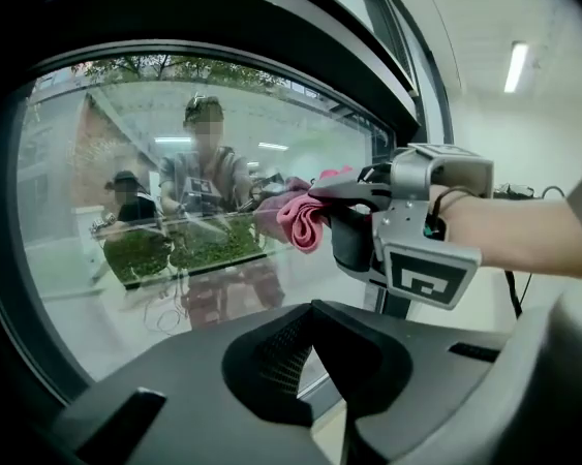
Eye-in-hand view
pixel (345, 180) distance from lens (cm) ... 14
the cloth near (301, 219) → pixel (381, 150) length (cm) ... 35
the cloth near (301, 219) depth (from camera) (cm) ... 18
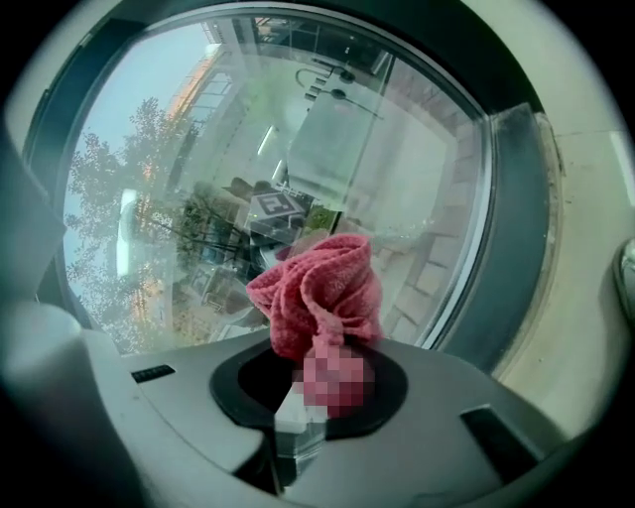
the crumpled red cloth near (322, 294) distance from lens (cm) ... 8
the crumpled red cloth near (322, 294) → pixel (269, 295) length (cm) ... 3
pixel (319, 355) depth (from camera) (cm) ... 7
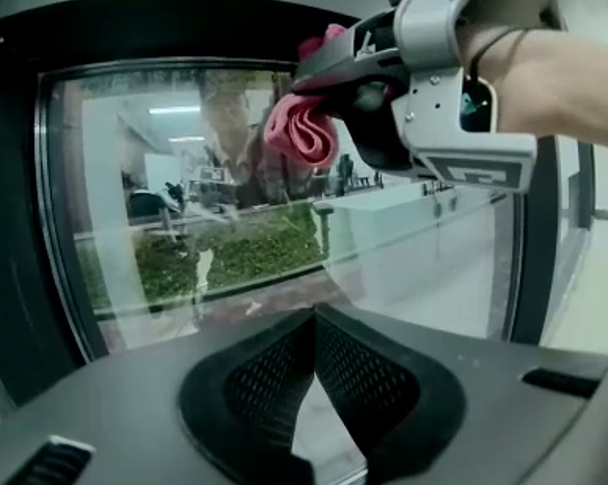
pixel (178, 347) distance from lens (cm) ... 7
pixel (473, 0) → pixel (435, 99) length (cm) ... 7
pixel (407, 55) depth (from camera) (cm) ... 8
